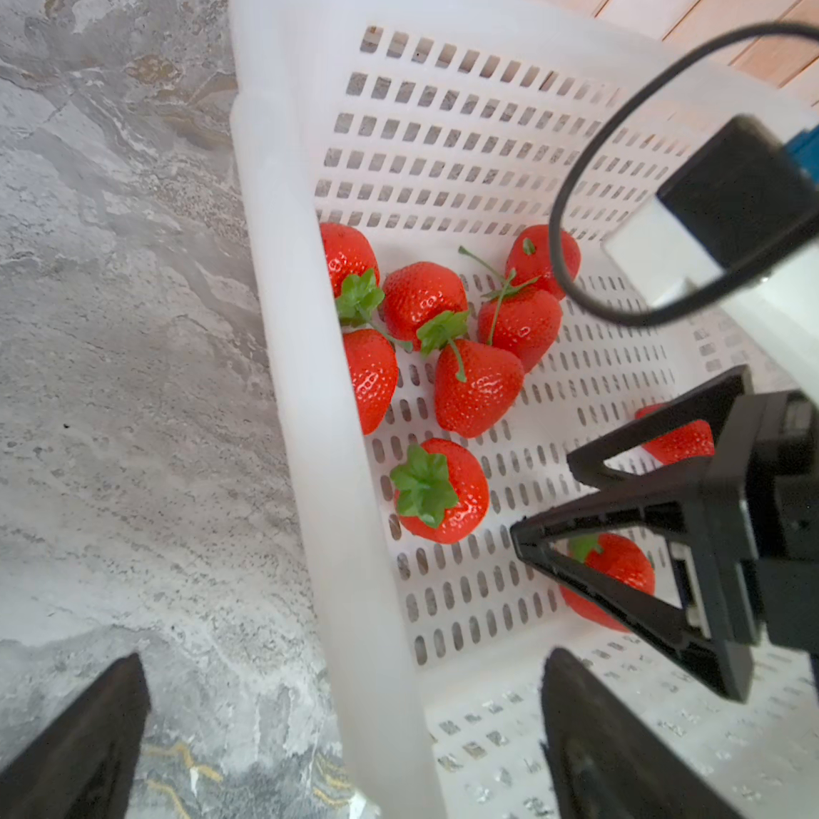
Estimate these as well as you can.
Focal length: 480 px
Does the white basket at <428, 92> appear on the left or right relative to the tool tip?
right
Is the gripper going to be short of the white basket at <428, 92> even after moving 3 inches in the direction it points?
yes
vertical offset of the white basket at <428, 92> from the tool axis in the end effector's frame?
4.1 inches up
